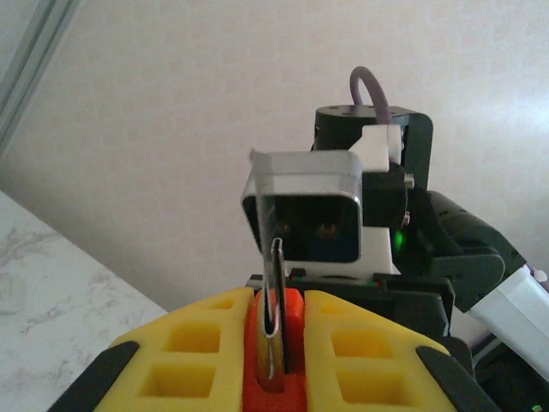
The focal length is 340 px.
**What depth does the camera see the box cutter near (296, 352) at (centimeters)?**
7.1 cm.

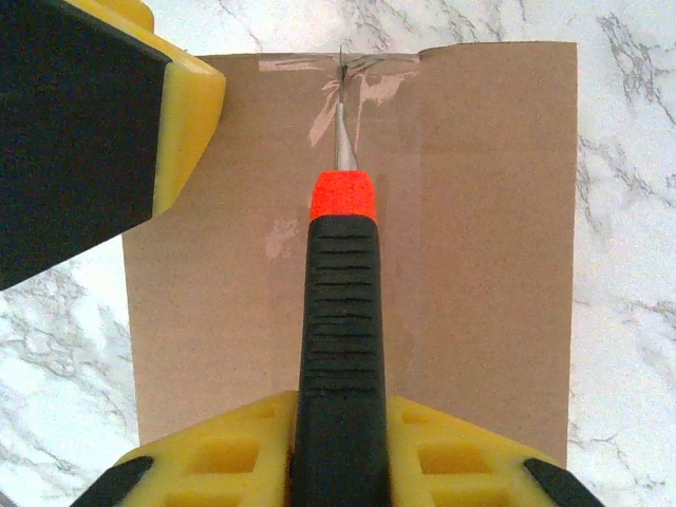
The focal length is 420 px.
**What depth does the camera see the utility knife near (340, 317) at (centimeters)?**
7.2 cm.

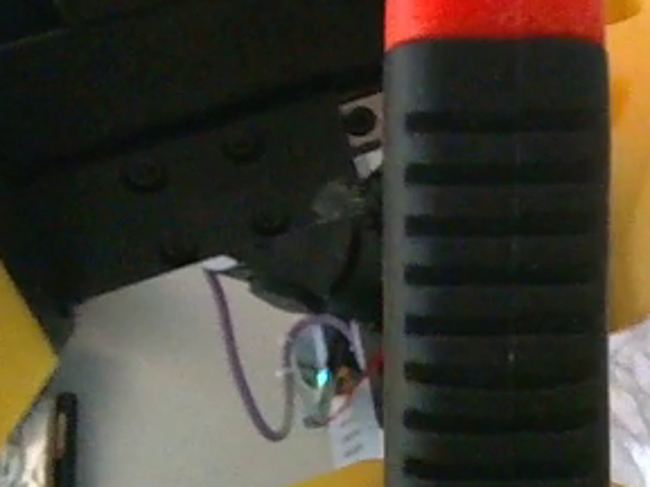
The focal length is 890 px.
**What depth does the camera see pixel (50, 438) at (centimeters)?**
81.7 cm.

